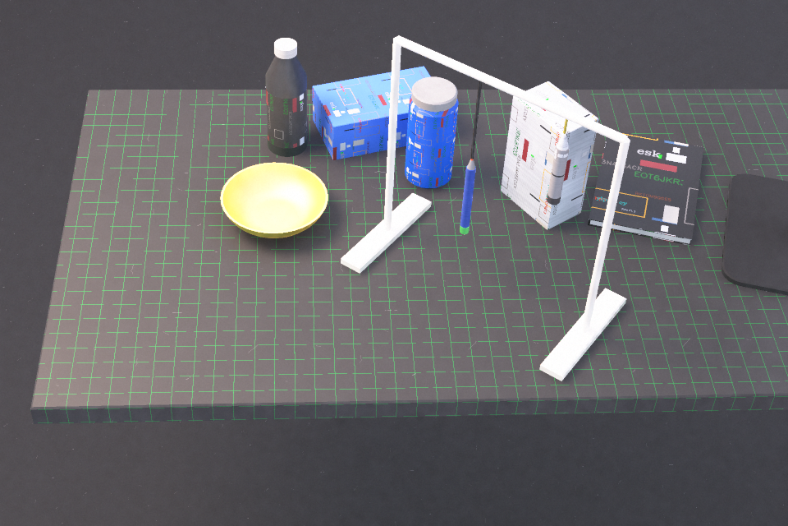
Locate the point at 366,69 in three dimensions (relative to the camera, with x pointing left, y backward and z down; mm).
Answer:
(67, -3150, -471)

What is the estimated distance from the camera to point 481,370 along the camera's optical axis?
152.0 cm

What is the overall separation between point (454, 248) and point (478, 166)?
6.74 inches

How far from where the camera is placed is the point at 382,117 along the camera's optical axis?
176.1 cm

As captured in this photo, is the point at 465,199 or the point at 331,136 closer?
the point at 465,199

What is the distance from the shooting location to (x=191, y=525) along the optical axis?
7.189 ft

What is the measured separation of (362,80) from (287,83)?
0.499 ft

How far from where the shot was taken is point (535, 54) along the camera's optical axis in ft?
10.581

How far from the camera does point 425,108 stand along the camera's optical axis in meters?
1.654

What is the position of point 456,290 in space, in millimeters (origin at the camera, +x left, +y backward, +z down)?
(-78, -1613, 34)

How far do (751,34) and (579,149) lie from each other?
188.4cm

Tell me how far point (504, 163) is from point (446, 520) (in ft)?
2.511

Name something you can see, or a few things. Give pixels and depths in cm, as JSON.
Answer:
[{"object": "marker", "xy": [558, 171], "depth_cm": 142.8}, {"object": "jar", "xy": [431, 132], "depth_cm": 167.5}]

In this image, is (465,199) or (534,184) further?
(534,184)

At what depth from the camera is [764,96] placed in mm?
1933

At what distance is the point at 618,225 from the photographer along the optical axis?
1701 millimetres

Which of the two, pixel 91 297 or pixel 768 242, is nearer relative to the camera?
pixel 91 297

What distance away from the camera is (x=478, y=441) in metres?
2.346
